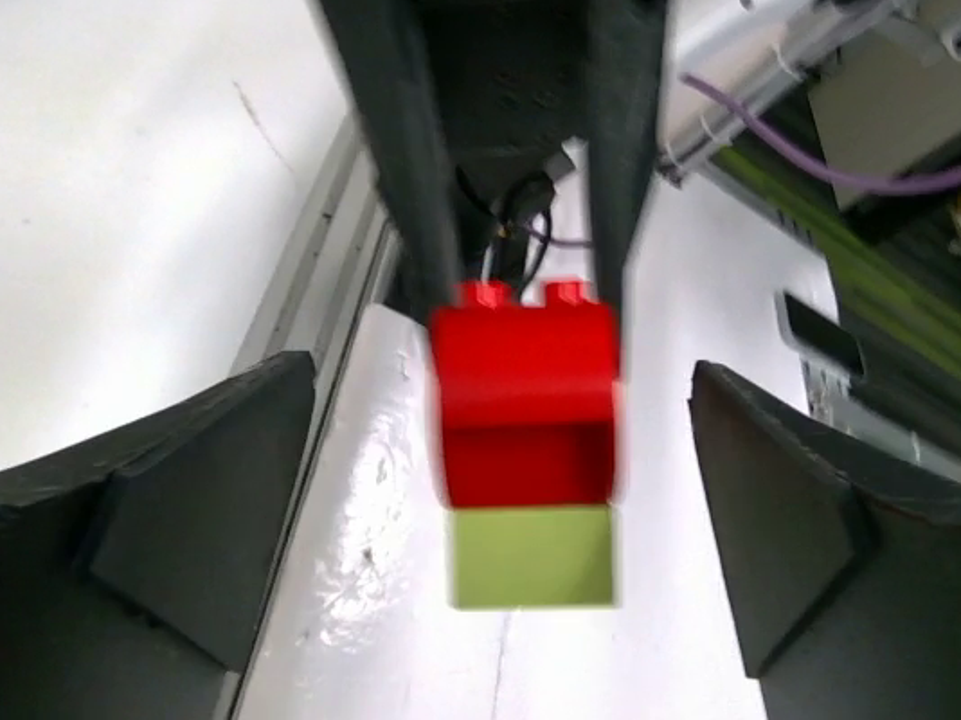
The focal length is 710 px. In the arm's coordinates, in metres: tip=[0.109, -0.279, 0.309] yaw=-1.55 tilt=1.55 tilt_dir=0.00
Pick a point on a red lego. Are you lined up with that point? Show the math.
Red lego: pixel (526, 396)
Where the gripper would land if it went straight down: (496, 373)
Error right in the picture ≈ -0.007 m, ignoring height (the point only appears right of the landing spot because of the viewpoint)
Error up in the picture ≈ -0.018 m
Picture right, in the arm's axes = (cos(yaw), sin(yaw)) = (cos(-1.55), sin(-1.55)) = (0.021, -1.000)
Picture up, in the arm's axes = (-sin(yaw), cos(yaw)) = (1.000, 0.021)
Move = error right × picture right + error up × picture up = -0.007 × (0.021, -1.000) + (-0.018) × (1.000, 0.021) = (-0.018, 0.007) m
Goal = tip + move = (0.109, -0.279) + (-0.018, 0.007) = (0.091, -0.272) m
Length of the move = √((-0.018)² + 0.007²) = 0.019 m
Lined up (within 0.02 m)? 0.019 < 0.02, so yes
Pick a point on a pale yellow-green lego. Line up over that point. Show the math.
Pale yellow-green lego: pixel (529, 558)
Where the gripper would land if it went straight down: (496, 373)
Error right in the picture ≈ 0.006 m
Error up in the picture ≈ -0.038 m
Picture right, in the arm's axes = (cos(yaw), sin(yaw)) = (cos(-1.55), sin(-1.55)) = (0.021, -1.000)
Picture up, in the arm's axes = (-sin(yaw), cos(yaw)) = (1.000, 0.021)
Move = error right × picture right + error up × picture up = 0.006 × (0.021, -1.000) + (-0.038) × (1.000, 0.021) = (-0.038, -0.007) m
Goal = tip + move = (0.109, -0.279) + (-0.038, -0.007) = (0.071, -0.286) m
Length of the move = √((-0.038)² + (-0.007)²) = 0.039 m
Already lined up (within 0.02 m)? 0.039 ≥ 0.02, so no
